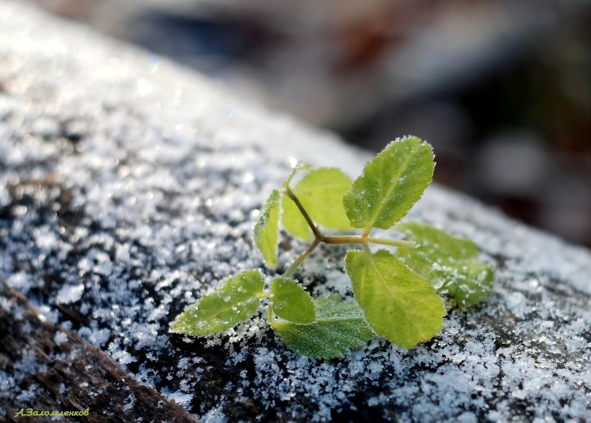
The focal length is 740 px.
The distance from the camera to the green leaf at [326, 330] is 15.8cm.
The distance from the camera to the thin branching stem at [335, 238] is 16.5cm.
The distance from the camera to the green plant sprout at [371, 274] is 15.6cm.
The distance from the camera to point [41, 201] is 20.8cm.
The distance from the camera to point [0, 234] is 19.6cm.
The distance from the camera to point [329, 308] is 16.5cm.
